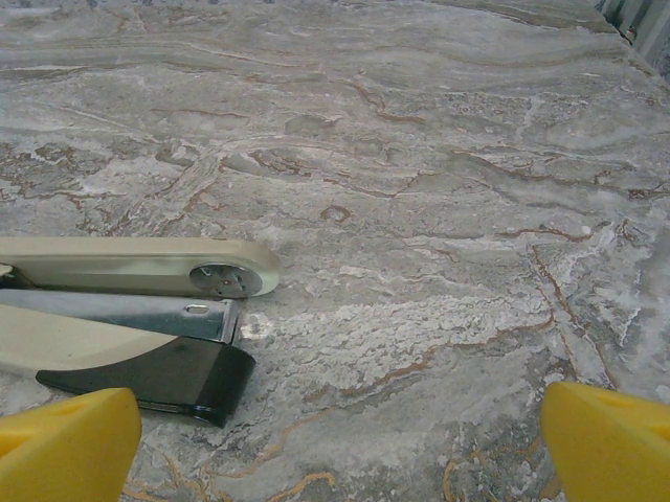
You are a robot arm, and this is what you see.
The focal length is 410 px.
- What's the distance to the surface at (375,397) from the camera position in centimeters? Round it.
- 15 cm
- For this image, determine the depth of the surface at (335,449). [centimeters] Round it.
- 14 cm
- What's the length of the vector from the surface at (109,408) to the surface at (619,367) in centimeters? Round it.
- 17 cm
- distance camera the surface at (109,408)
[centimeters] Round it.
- 8 cm
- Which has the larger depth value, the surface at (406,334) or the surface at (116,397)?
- the surface at (406,334)
